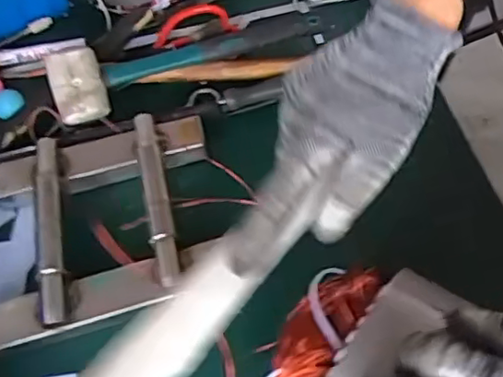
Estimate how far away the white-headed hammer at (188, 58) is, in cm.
62.0
